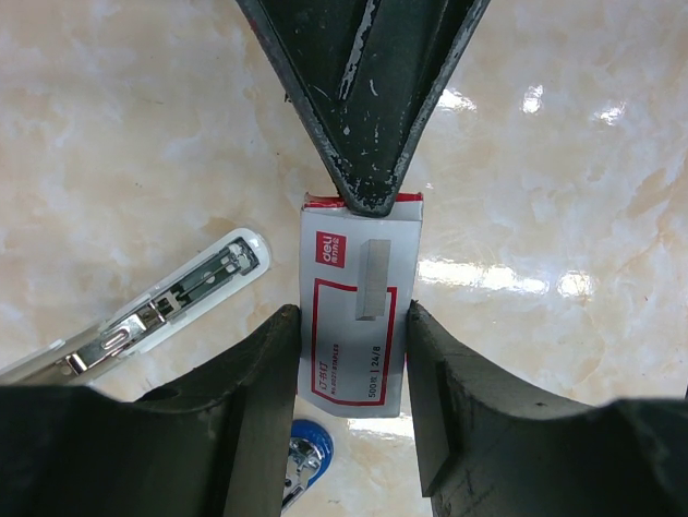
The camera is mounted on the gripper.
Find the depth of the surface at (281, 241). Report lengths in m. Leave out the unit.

0.246

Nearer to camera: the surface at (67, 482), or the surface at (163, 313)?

surface at (67, 482)

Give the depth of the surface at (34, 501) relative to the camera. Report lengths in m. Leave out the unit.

0.033

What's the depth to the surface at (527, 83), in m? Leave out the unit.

0.225

